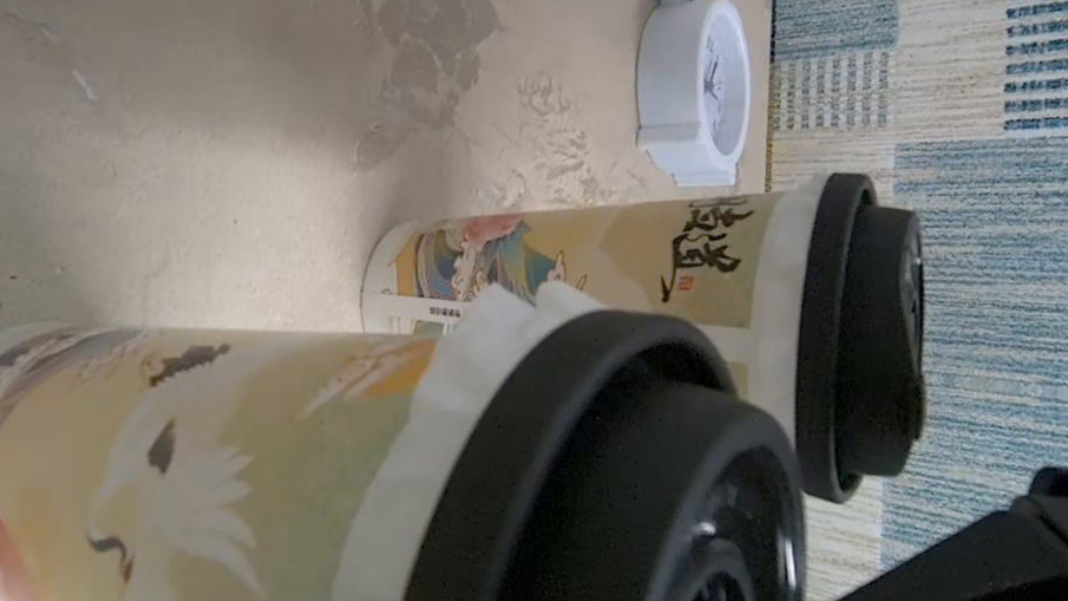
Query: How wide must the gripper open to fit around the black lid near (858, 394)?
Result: 1.2 inches
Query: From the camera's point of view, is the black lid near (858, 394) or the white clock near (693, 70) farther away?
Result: the white clock
